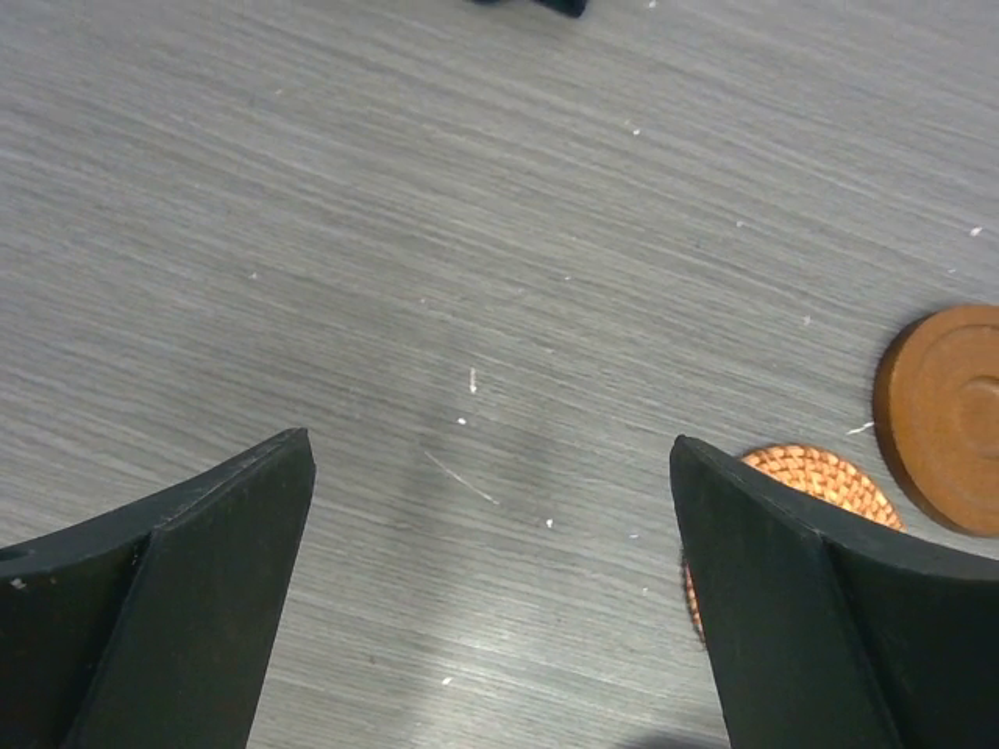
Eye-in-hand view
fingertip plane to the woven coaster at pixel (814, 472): 6 centimetres
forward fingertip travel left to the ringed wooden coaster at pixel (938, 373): 10 centimetres
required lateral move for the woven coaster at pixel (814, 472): right
